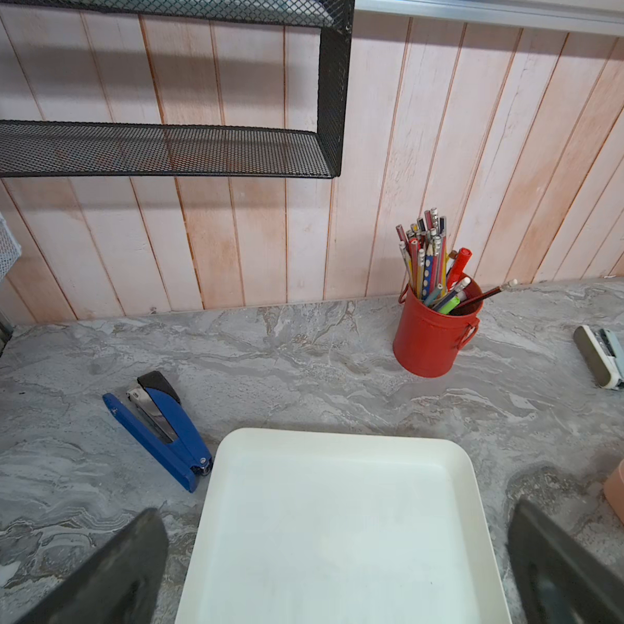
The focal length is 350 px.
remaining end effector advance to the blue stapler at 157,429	229 mm
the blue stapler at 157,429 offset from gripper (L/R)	196 mm left
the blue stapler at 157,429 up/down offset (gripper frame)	185 mm down
